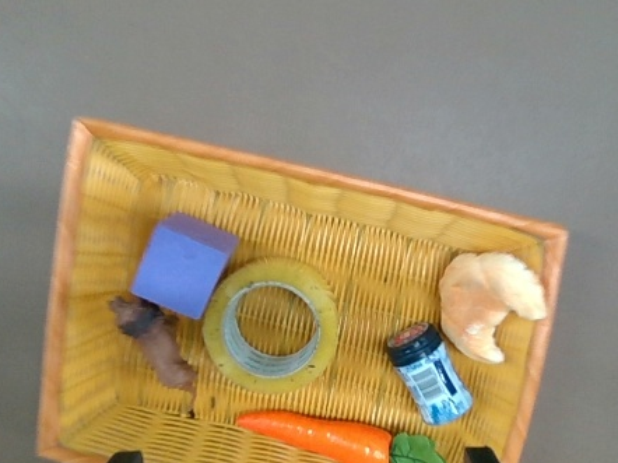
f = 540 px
[request] Sliding the purple cube at <188, 251> away from the small blue-white can at <417, 351>? Push it left or right, as the camera sees it?
[reply] left
[request] To narrow the gap between the purple cube at <188, 251> and the small blue-white can at <417, 351> by nudging only the small blue-white can at <417, 351>, which side of the small blue-white can at <417, 351> do you touch, right or left, in the camera's view?
[reply] right
